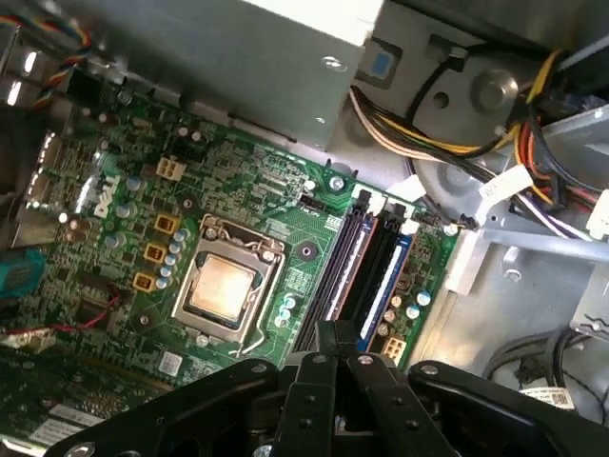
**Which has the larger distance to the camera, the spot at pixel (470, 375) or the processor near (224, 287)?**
I'd go with the processor near (224, 287).

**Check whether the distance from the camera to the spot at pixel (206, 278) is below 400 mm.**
Yes.

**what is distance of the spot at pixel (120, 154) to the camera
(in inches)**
That's 8.6 in.

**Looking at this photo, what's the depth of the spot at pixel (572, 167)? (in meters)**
Somewhere near 0.197 m.

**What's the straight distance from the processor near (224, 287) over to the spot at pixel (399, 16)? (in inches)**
Around 7.5 in, point to point.

